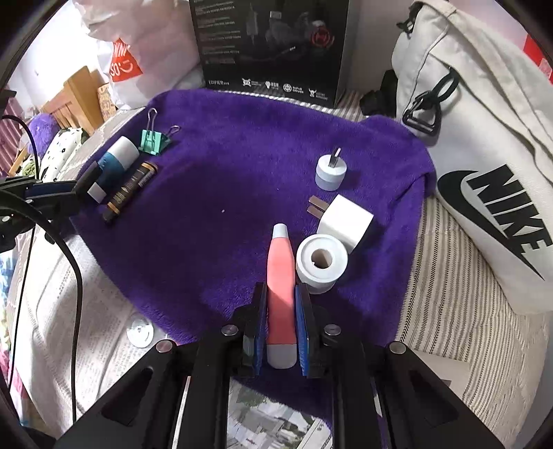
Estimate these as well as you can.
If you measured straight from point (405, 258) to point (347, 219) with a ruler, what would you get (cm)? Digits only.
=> 4.5
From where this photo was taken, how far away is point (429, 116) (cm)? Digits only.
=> 11.8
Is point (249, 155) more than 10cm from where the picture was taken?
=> Yes.
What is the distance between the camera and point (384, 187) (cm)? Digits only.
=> 16.1
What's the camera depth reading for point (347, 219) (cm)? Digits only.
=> 12.8
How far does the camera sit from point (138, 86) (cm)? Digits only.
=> 21.7
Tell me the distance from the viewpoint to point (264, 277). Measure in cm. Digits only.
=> 14.0
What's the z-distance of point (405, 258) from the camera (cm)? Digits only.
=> 11.2
